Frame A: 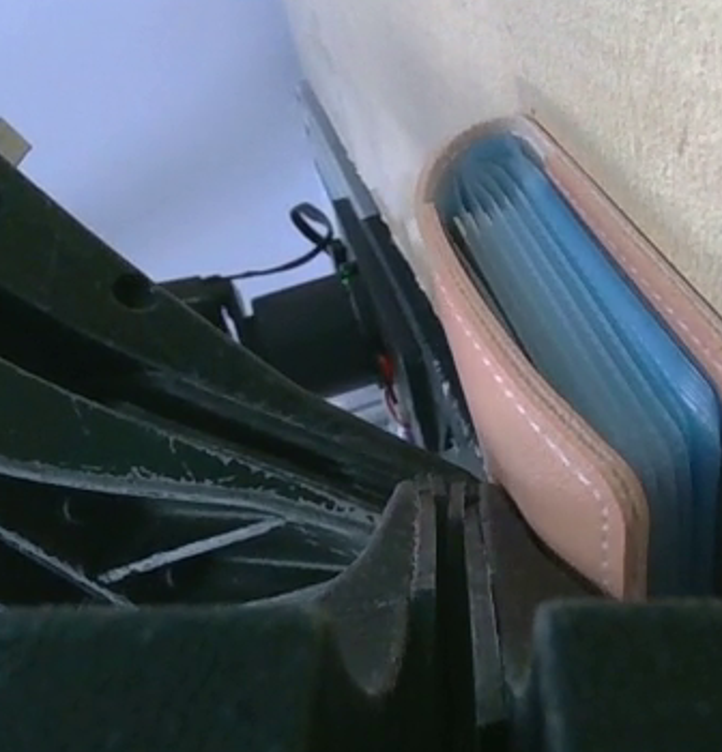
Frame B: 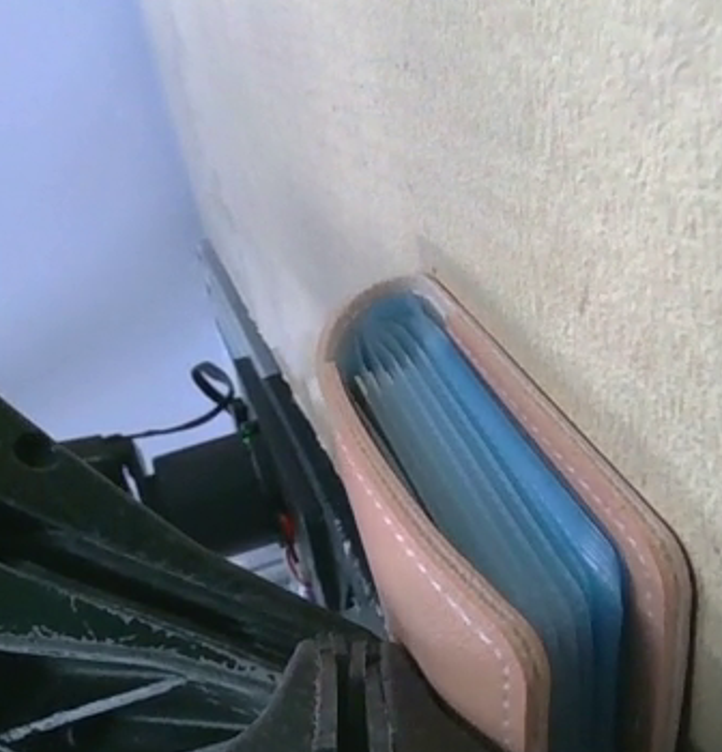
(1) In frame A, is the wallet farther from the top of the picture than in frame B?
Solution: No.
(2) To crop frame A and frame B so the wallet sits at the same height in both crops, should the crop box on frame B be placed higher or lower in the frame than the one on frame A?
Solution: Lower.
